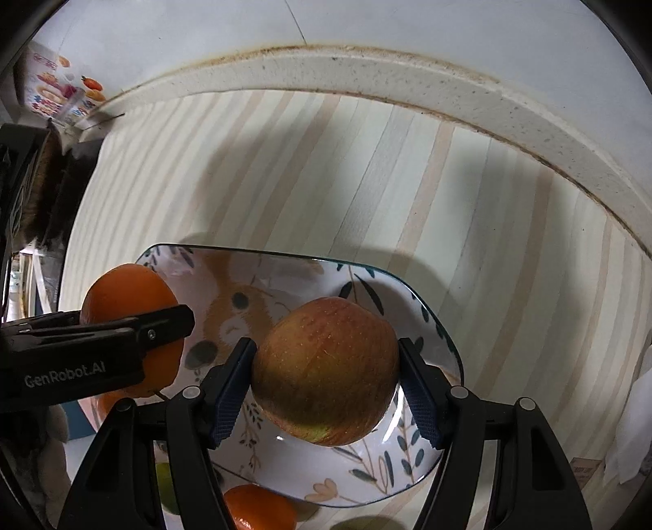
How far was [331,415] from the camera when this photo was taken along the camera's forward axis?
0.08 metres

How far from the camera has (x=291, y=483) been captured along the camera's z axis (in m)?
0.12

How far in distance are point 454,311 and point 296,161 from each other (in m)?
0.15

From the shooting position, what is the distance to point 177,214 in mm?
198

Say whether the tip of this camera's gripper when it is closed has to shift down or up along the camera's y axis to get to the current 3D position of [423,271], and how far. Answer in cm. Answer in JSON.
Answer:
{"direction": "up", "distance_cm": 4.0}

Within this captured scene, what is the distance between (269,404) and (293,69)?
0.23 m

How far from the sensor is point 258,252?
0.14 metres

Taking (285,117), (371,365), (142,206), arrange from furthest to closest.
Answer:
(142,206)
(285,117)
(371,365)

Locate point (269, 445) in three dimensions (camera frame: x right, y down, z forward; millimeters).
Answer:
(-38, 117, 144)

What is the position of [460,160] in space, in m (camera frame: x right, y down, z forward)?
(0.093, -0.079, 0.140)

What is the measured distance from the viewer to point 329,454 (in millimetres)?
134

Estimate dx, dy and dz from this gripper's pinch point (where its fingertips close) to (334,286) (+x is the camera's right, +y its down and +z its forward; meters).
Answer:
(0.004, -0.031, 0.005)

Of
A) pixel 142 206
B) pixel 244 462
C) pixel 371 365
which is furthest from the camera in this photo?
pixel 142 206

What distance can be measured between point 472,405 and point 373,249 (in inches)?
4.20

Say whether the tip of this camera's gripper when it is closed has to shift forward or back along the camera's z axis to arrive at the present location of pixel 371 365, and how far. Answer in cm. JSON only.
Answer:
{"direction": "back", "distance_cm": 4.6}

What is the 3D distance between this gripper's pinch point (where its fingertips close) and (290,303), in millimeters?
36

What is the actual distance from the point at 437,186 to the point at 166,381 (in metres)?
0.21

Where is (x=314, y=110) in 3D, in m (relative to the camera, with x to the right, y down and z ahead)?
(-0.008, -0.135, 0.173)

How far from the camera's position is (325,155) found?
166 mm

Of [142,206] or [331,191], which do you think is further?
[142,206]

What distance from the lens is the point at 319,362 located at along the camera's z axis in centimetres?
8.2

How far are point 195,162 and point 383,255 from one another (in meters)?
0.19

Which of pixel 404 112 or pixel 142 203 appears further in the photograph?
pixel 142 203

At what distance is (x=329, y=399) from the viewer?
3.09 inches

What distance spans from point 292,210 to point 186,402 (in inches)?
5.36

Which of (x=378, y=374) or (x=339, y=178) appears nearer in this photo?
(x=378, y=374)

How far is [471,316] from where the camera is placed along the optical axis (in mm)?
131
